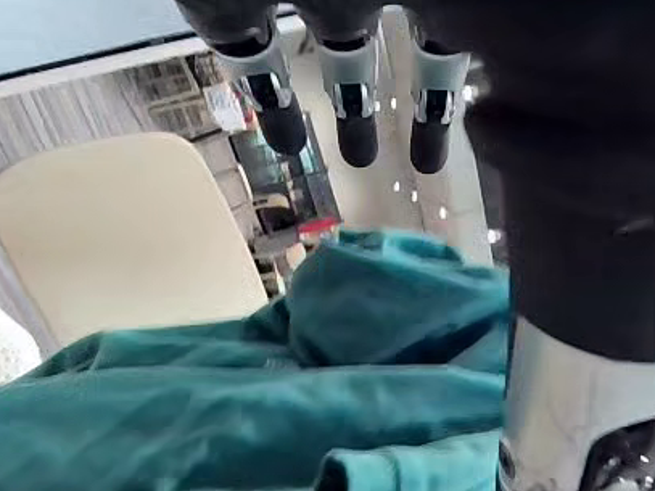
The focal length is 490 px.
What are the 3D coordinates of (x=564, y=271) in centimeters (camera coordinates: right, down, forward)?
(3.5, 0.4, 6.8)

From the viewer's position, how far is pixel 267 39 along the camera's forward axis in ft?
0.381

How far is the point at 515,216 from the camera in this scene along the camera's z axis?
0.069m

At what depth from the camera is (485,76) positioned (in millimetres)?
63

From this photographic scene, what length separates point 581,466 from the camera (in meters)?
0.094

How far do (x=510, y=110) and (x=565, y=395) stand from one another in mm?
58

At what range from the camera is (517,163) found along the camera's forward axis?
0.061 m

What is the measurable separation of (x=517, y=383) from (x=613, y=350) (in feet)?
0.098

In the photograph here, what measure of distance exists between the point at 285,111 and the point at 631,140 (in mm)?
114

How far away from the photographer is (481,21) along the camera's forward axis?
0.191 feet

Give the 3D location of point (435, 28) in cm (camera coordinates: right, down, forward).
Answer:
(1.5, -3.0, 6.8)

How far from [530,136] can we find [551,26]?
0.041 feet

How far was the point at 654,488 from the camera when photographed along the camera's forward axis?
0.097m

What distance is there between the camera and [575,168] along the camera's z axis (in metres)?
0.055

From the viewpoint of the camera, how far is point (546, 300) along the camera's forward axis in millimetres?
74

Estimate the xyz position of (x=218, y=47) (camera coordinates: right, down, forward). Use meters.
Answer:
(-0.023, -0.042, 0.114)
